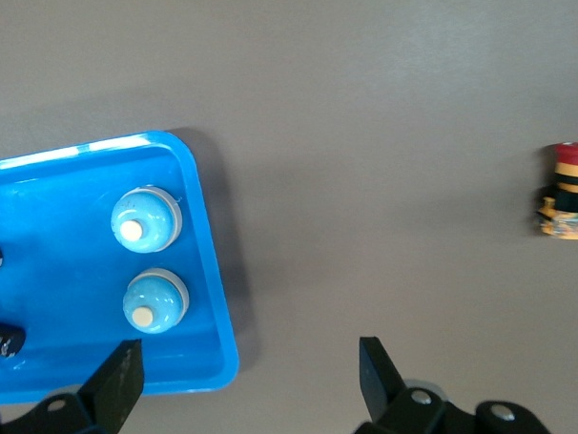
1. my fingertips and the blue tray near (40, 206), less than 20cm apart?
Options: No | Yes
No
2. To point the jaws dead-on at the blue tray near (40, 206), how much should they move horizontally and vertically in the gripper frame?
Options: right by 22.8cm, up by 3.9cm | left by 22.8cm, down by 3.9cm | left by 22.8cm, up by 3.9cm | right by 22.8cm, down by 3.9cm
left by 22.8cm, up by 3.9cm
